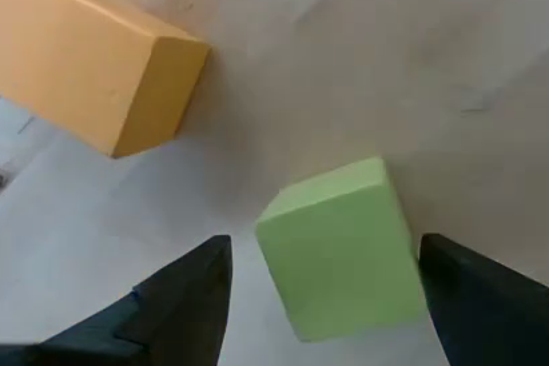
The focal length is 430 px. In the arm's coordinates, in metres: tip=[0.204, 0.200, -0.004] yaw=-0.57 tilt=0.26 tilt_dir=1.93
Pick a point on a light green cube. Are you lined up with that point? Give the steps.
Light green cube: pixel (339, 251)
Spot straight below the gripper: (333, 257)
Error right in the picture ≈ 0.003 m
Error up in the picture ≈ 0.009 m
Picture right, in the arm's axes = (cos(yaw), sin(yaw)) = (cos(-0.57), sin(-0.57)) = (0.842, -0.540)
Picture up, in the arm's axes = (-sin(yaw), cos(yaw)) = (0.540, 0.842)
Move = error right × picture right + error up × picture up = 0.003 × (0.842, -0.540) + 0.009 × (0.540, 0.842) = (0.007, 0.006) m
Target = tip + move = (0.204, 0.200) + (0.007, 0.006) = (0.211, 0.206) m
Distance to move = √(0.007² + 0.006²) = 0.009 m
Lined up (within 0.02 m)? 0.009 < 0.02, so yes
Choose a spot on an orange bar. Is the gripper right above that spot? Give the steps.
Orange bar: pixel (50, 36)
Spot straight below the gripper: (333, 257)
Error right in the picture ≈ -0.059 m
Error up in the picture ≈ 0.053 m
Picture right, in the arm's axes = (cos(yaw), sin(yaw)) = (cos(-0.57), sin(-0.57)) = (0.842, -0.540)
Picture up, in the arm's axes = (-sin(yaw), cos(yaw)) = (0.540, 0.842)
Move = error right × picture right + error up × picture up = -0.059 × (0.842, -0.540) + 0.053 × (0.540, 0.842) = (-0.021, 0.076) m
Target = tip + move = (0.204, 0.200) + (-0.021, 0.076) = (0.183, 0.276) m
Distance to move = √((-0.021)² + 0.076²) = 0.079 m
Lined up (within 0.02 m)? 0.079 ≥ 0.02, so no
